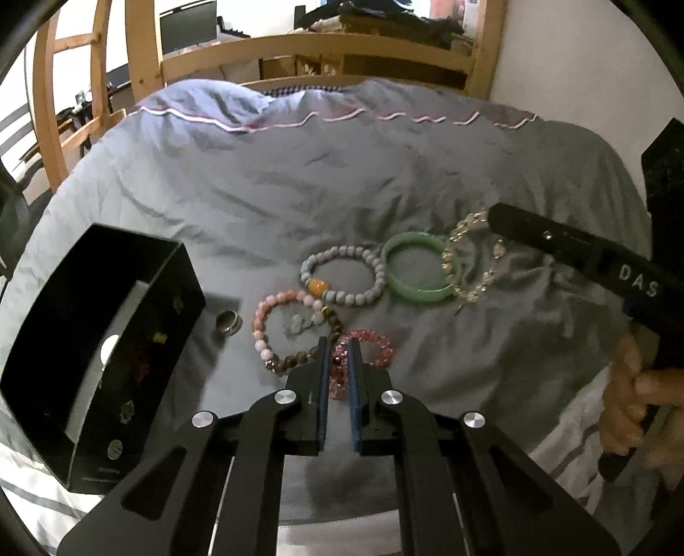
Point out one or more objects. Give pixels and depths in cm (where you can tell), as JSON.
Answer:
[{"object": "duvet", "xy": [256, 180], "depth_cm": 26.9}, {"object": "green bangle", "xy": [421, 267]}, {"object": "pink bracelet", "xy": [364, 349]}, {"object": "clear bead bracelet", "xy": [470, 261]}]

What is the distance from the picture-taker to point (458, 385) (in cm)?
15.0

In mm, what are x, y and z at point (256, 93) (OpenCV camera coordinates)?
(-174, -397, 421)

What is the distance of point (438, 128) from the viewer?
390mm

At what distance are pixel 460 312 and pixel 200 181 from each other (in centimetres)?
29.7

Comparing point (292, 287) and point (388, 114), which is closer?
point (292, 287)

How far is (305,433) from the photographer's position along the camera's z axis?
0.221 feet

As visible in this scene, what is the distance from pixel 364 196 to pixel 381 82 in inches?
16.97

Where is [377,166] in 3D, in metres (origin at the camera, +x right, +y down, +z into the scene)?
(0.044, -0.141, 0.290)

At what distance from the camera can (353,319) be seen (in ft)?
0.625

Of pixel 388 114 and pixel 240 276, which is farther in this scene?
pixel 388 114

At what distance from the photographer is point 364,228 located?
0.240 m

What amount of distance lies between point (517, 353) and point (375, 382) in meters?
0.143

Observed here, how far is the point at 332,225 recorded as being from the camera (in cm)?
24.0

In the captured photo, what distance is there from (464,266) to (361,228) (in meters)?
0.103

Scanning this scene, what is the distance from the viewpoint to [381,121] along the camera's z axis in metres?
0.370

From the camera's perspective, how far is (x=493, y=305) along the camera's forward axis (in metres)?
0.197

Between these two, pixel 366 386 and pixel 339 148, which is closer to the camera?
pixel 366 386
